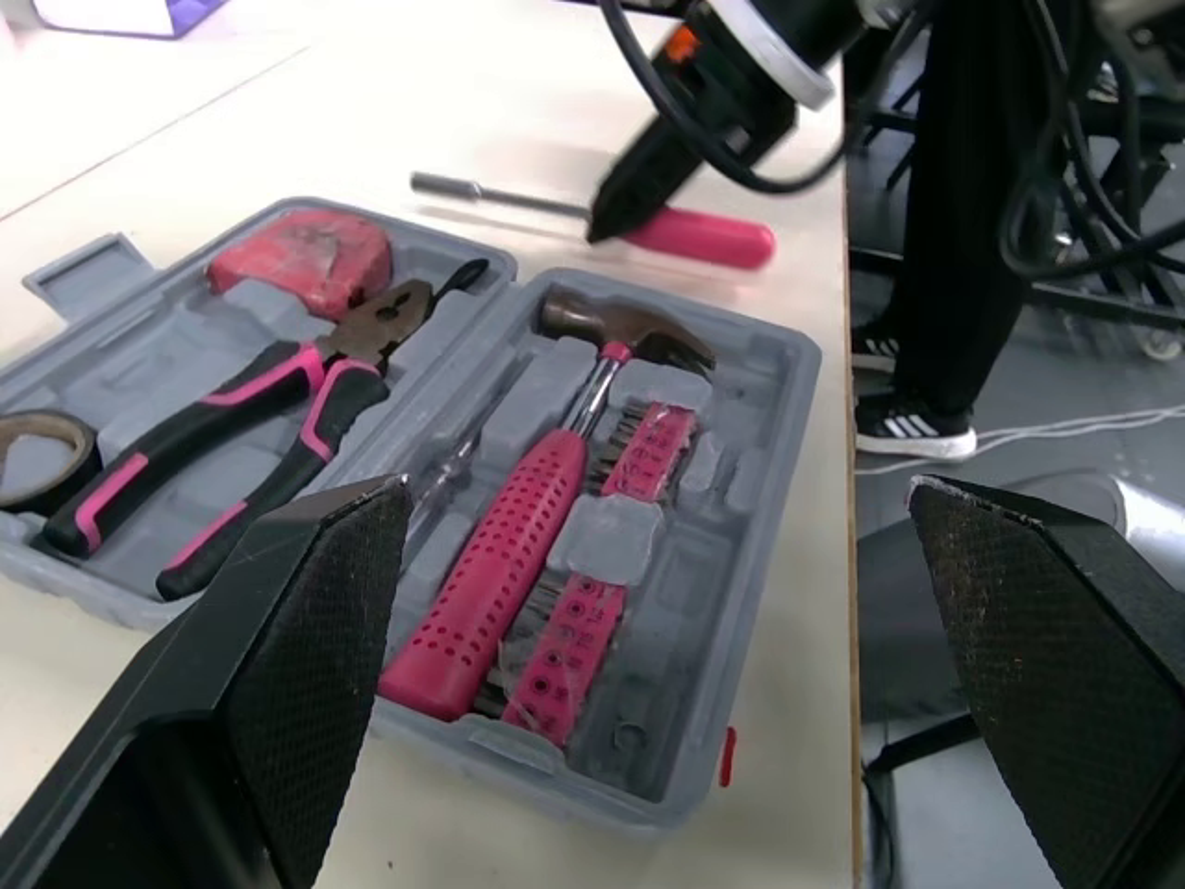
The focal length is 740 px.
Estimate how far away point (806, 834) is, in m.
0.178
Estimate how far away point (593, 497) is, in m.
0.229
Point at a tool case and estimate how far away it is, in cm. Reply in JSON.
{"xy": [750, 473], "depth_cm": 24.5}
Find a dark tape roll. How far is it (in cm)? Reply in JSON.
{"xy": [37, 447], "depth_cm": 23.0}
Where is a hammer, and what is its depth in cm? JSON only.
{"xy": [537, 536], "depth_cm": 21.2}
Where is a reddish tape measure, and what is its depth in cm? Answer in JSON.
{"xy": [297, 262], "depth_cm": 29.7}
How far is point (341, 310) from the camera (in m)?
0.289
